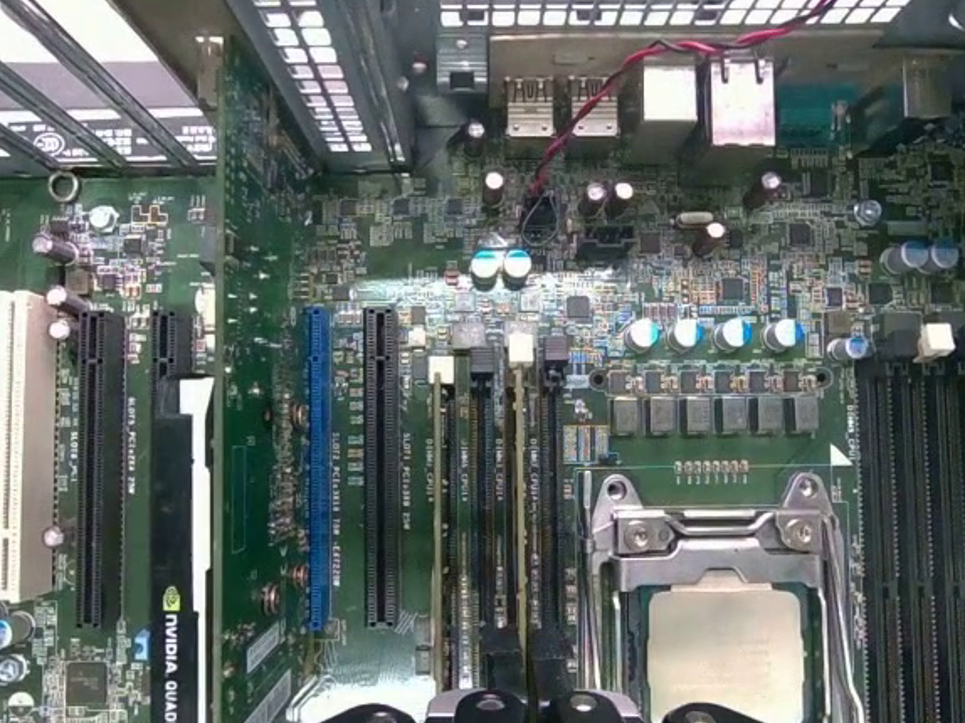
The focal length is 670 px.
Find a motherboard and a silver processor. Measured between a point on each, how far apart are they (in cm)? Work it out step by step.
Motherboard: at (701, 291), depth: about 19.6 cm
Silver processor: at (727, 646), depth: about 18.4 cm
Gap across the image: about 10.1 cm
Depth gap = 19.6 - 18.4 = 1.2 cm
Straight-line distance = sqrt(gap across the image^2 + depth gap^2) = sqrt(10.1^2 + 1.2^2) = 10.2 cm
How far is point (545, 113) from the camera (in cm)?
18.4
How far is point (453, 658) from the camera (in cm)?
18.7
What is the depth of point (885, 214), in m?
0.198
